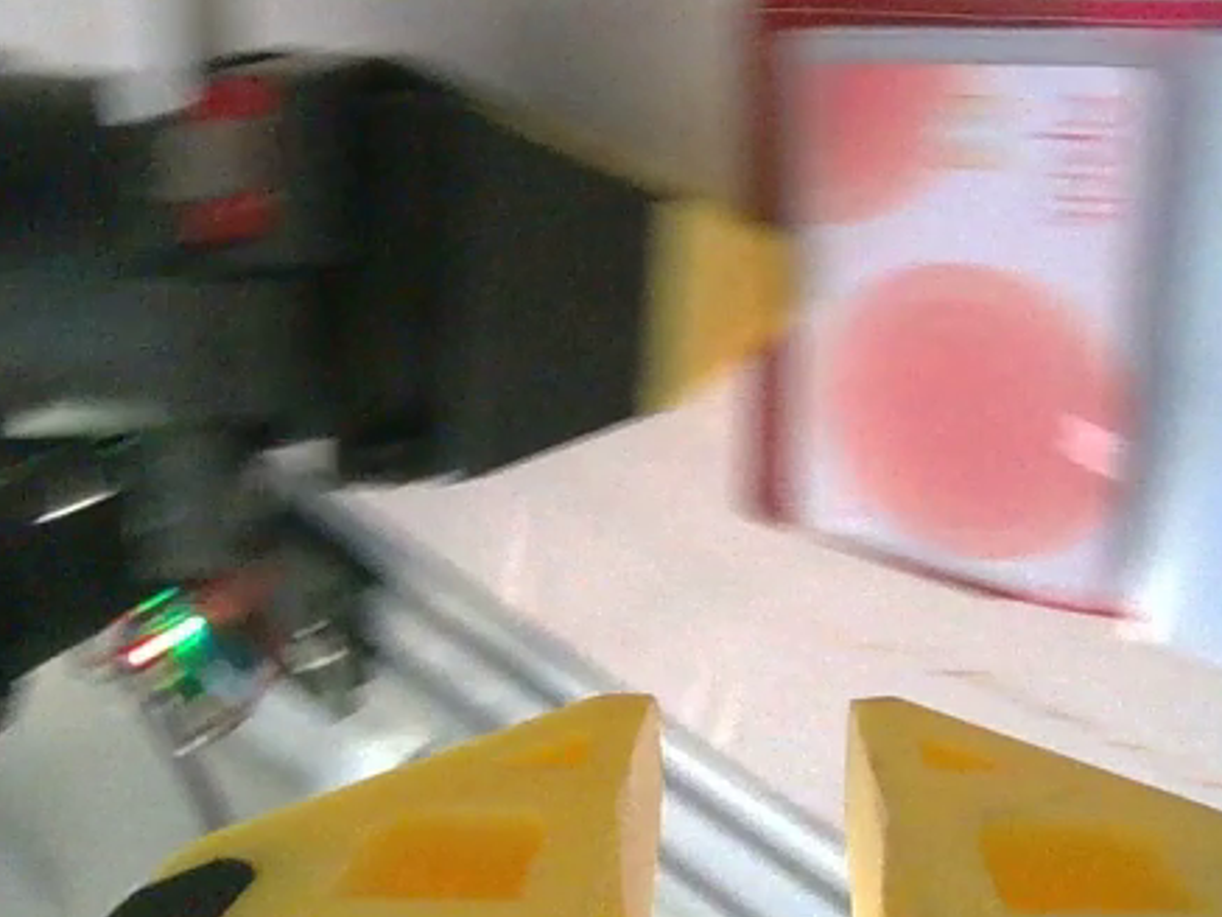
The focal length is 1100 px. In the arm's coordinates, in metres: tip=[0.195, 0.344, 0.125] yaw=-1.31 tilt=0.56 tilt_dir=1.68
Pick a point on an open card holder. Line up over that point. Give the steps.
Open card holder: at (1192, 356)
Where the gripper would land: (1086, 368)
Error right in the image ~ 0.016 m
Error up in the image ~ 0.006 m
Image right, in the arm's axes = (cos(yaw), sin(yaw)) = (cos(-1.31), sin(-1.31)) = (0.258, -0.966)
Image up, in the arm's axes = (-sin(yaw), cos(yaw)) = (0.966, 0.258)
Move = error right * image right + error up * image up = 0.016 * (0.258, -0.966) + 0.006 * (0.966, 0.258) = (0.010, -0.014) m
Target = tip + move = (0.195, 0.344) + (0.010, -0.014) = (0.205, 0.330) m
Distance to move = sqrt(0.010**2 + (-0.014)**2) = 0.017 m
Already lined up (within 0.02 m)? 0.017 < 0.02, so yes
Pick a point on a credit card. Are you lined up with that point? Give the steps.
Credit card: at (968, 342)
Where the gripper would land: (1086, 368)
Error right in the image ~ -0.020 m
Error up in the image ~ 0.000 m
Image right, in the arm's axes = (cos(yaw), sin(yaw)) = (cos(-1.31), sin(-1.31)) = (0.258, -0.966)
Image up, in the arm's axes = (-sin(yaw), cos(yaw)) = (0.966, 0.258)
Move = error right * image right + error up * image up = -0.020 * (0.258, -0.966) + 0.000 * (0.966, 0.258) = (-0.005, 0.019) m
Target = tip + move = (0.195, 0.344) + (-0.005, 0.019) = (0.190, 0.363) m
Distance to move = sqrt((-0.005)**2 + 0.019**2) = 0.01965 m
Lined up (within 0.02 m)? 0.01965 < 0.02, so yes
